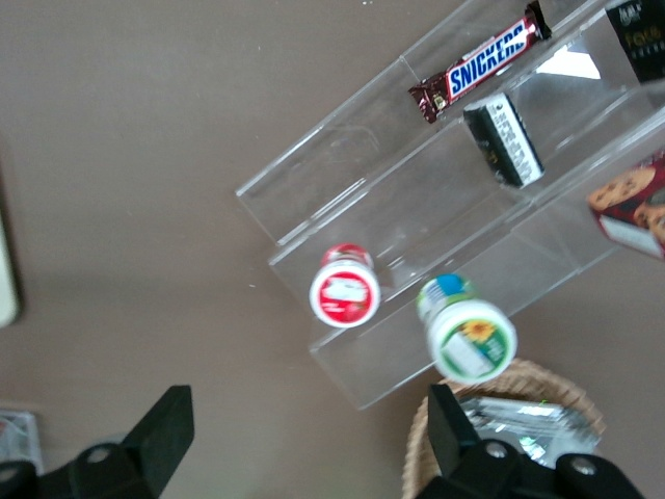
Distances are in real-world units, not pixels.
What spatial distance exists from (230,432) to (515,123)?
0.525 m

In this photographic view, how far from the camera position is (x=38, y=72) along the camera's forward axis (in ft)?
1.486

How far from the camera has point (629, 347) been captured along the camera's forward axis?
0.505 metres

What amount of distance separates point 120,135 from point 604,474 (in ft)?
1.724

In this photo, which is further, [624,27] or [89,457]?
[624,27]

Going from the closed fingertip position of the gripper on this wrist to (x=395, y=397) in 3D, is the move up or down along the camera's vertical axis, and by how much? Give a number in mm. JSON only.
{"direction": "down", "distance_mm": 145}

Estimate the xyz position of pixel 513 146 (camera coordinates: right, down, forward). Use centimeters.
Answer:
(14.0, -8.2, 31.5)

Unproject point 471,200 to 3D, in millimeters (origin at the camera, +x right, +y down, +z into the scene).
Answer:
(129, -48, 386)

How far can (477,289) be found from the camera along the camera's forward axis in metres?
0.341

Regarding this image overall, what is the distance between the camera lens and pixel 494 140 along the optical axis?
1.041ft

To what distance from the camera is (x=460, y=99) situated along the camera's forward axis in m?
0.406

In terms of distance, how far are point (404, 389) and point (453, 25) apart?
0.440 m

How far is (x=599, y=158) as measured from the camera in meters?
0.308

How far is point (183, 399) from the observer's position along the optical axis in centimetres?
13.0

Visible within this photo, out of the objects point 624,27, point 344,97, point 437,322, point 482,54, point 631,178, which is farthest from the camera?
point 344,97

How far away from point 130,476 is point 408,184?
1.109 feet

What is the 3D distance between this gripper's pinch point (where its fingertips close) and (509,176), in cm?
25.8

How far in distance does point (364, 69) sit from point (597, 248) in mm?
292

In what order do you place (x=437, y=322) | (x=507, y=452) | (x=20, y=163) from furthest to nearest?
(x=20, y=163) → (x=437, y=322) → (x=507, y=452)

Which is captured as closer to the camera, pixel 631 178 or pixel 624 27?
pixel 631 178

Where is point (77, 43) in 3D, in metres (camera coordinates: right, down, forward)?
(-0.290, -0.232, 0.443)

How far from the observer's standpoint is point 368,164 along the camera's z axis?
18.18 inches

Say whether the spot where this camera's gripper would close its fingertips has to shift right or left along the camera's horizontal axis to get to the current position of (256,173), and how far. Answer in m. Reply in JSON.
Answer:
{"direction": "left", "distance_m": 0.086}

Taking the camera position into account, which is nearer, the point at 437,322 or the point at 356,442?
the point at 437,322

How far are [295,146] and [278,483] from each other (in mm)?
479

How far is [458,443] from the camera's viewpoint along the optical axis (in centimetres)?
10.3

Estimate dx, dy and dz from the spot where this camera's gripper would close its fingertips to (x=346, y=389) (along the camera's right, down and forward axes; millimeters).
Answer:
(18, 73, 208)
